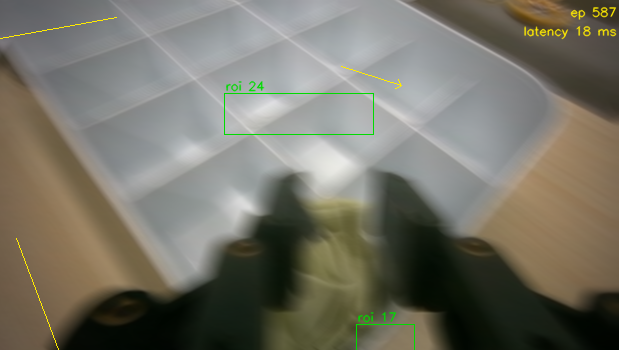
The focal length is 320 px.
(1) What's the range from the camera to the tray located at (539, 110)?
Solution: Approx. 0.199 m.
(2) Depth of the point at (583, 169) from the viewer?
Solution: Approx. 0.272 m.
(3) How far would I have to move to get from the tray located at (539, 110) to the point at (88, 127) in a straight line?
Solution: Approx. 0.276 m.
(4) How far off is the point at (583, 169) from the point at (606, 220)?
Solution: Approx. 0.049 m.
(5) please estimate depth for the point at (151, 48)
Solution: Approx. 0.237 m.
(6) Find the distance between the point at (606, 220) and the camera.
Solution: Approx. 0.244 m.
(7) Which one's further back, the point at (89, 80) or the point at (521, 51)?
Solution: The point at (521, 51).
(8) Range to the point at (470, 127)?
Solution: Approx. 0.247 m.
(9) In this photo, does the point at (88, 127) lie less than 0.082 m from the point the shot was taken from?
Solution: No.
